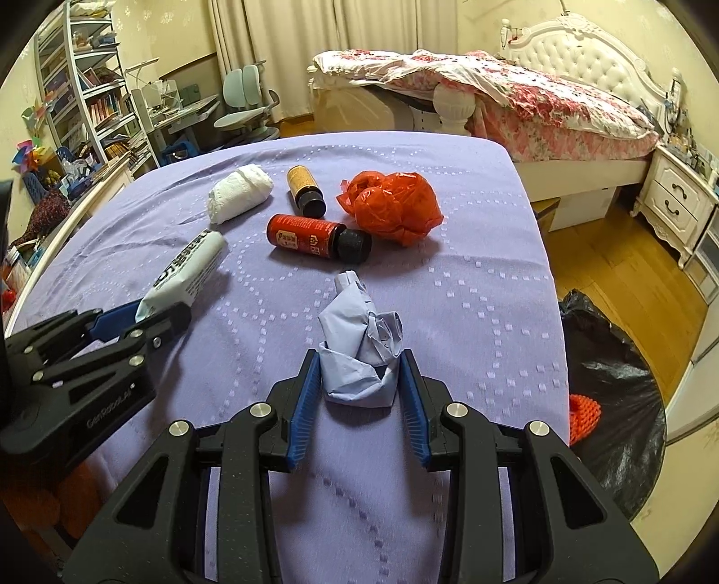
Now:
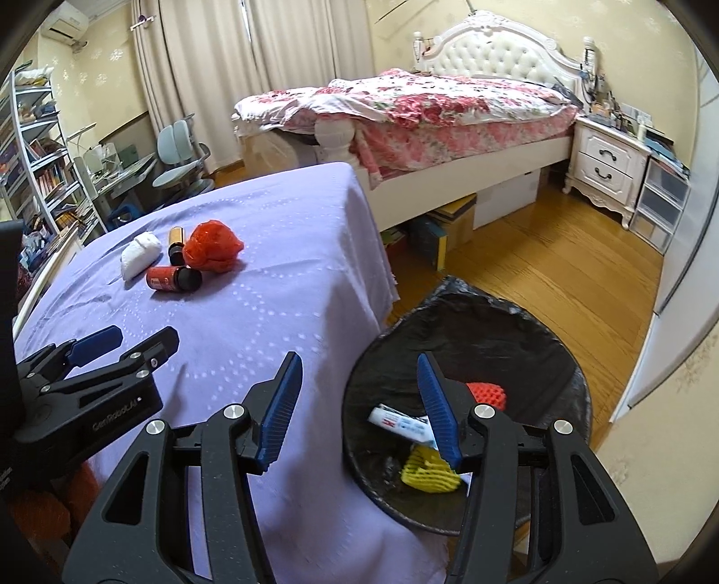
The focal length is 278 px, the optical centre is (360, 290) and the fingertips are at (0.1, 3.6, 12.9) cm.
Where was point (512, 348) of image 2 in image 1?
[614, 375]
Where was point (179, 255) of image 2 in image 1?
[317, 204]
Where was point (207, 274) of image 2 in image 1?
[380, 244]
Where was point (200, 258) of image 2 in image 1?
[391, 222]
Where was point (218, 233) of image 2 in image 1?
[423, 194]
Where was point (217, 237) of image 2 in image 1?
[421, 200]
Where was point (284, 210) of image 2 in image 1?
[459, 181]
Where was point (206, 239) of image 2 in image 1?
[409, 198]
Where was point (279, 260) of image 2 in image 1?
[490, 251]
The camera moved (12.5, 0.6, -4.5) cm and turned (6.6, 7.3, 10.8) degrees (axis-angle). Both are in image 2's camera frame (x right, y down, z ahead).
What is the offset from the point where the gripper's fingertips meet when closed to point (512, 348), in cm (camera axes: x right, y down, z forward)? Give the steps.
Match in image 1: (614, 375)
Lens distortion: too large to triangulate
Depth by eye ≈ 30.5 cm
Right of the camera ≈ 19.0 cm
Down from the camera ≈ 7.3 cm
From the fingertips = (right, down, depth) - fingertips = (19.0, 7.3, 30.5) - (0.1, 3.6, 12.9) = (18.9, 3.7, 17.6) cm
Between the fingers? no
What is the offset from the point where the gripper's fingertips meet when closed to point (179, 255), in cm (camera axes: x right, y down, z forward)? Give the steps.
Match in image 1: (317, 204)
Lens distortion: too large to triangulate
Depth by eye ≈ 24.6 cm
Right of the camera ≈ -19.2 cm
Down from the camera ≈ -3.7 cm
From the fingertips = (right, down, depth) - fingertips = (-19.2, -3.7, 24.6) - (0.1, 3.6, 12.9) = (-19.3, -7.3, 11.7) cm
Between the fingers? no
